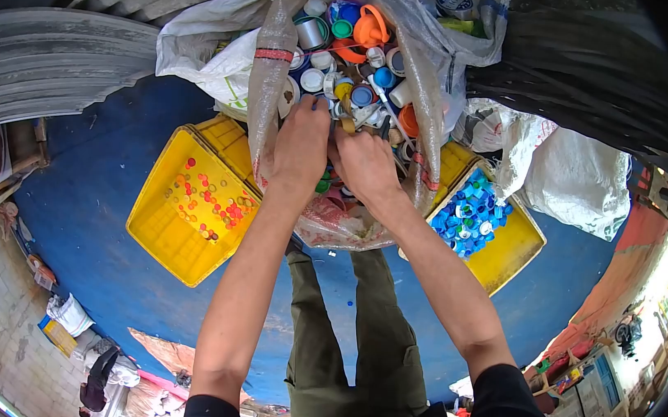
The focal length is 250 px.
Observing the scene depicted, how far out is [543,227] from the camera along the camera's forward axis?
3.538 ft

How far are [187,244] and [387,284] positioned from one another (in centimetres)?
96.0

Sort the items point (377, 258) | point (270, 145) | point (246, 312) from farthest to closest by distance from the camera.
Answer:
point (377, 258) > point (270, 145) > point (246, 312)

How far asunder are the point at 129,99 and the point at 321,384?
4.568 ft

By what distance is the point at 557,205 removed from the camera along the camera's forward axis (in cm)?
49.5

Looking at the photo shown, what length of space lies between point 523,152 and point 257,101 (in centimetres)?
54.7

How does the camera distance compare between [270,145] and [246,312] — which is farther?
[270,145]

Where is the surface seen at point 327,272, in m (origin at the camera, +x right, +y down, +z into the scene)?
(-0.035, 0.342, 1.321)

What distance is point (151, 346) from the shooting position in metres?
2.12

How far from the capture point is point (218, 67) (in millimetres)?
358

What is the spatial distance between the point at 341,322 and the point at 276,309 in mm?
450

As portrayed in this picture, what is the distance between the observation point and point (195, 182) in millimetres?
1025

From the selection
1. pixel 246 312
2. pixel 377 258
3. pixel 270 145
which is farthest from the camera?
pixel 377 258

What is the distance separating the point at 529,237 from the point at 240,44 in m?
1.27

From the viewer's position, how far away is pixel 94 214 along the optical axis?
3.785 ft

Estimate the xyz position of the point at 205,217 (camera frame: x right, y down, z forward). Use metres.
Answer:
(-0.632, 0.043, 1.126)

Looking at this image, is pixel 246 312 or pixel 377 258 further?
pixel 377 258

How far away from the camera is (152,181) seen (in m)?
0.72

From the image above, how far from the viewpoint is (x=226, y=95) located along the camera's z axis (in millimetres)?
536

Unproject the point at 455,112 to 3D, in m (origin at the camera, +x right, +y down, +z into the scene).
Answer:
(0.290, -0.231, 0.520)

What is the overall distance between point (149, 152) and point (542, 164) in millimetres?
1585

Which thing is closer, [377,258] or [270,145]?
[270,145]

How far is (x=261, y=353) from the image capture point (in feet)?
6.21
